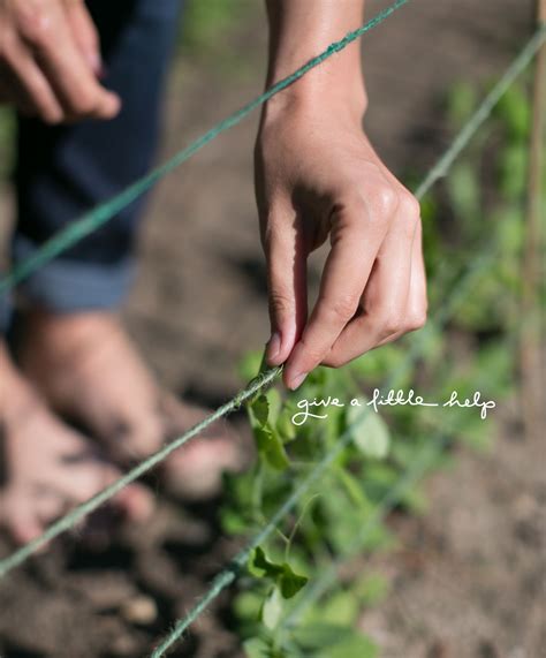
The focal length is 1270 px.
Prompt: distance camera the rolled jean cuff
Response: 1.30 metres.

